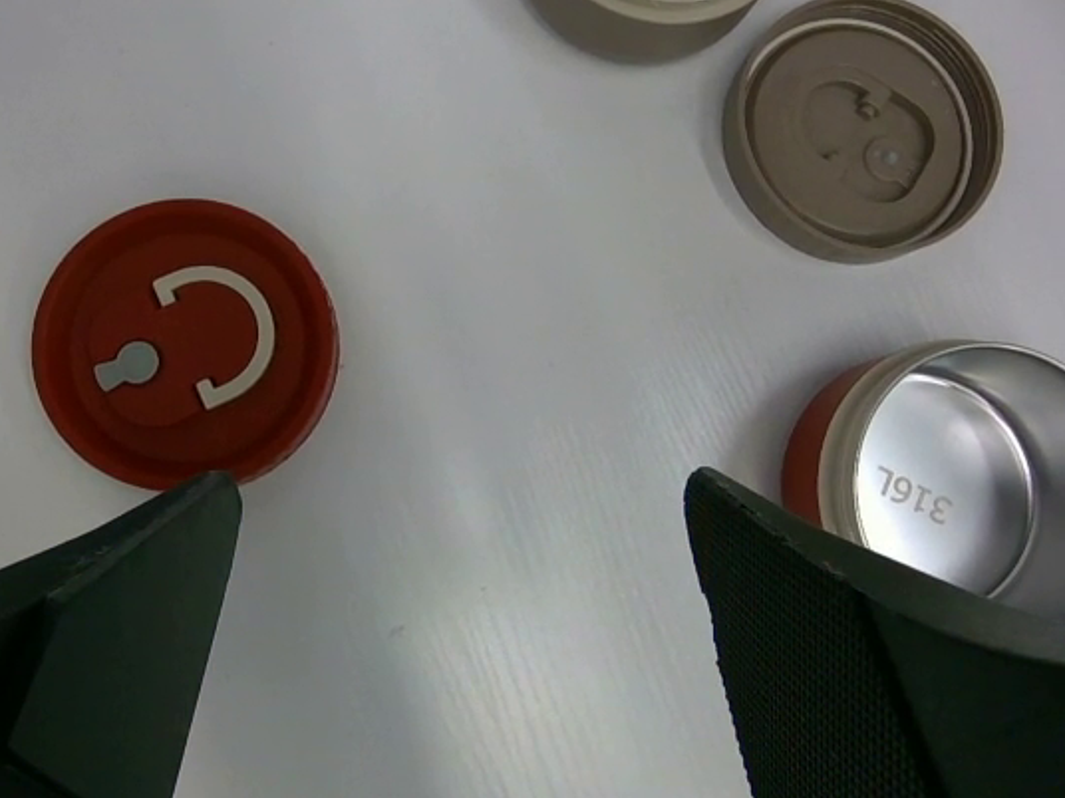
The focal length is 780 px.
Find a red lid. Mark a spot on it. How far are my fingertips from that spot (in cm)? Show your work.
Where the fingertips would meet: pixel (454, 490), depth ≈ 14.9 cm
Red lid: pixel (185, 328), depth ≈ 29.7 cm
Ahead = object depth - fingertip depth = 29.7 - 14.9 = 14.8 cm
Right of the fingertips ≈ -10.2 cm
Down from the fingertips ≈ -4.3 cm
Distance = √(ahead² + right² + down²) = √(14.8² + (-10.2)² + (-4.3)²) = 18.5 cm
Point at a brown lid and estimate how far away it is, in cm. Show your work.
Pixel: (865, 122)
Opposite edges: (756, 50), (972, 212)
Size in the image = √((972 - 756)² + (212 - 50)²) = 270 px
True size ≈ 11.5 cm
Distance from the camera = focal length · true size / size in the image = 780 · 11.5 / 270 = 33.2 cm
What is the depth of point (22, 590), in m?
0.089
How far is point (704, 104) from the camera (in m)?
0.339
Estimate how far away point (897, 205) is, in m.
0.331
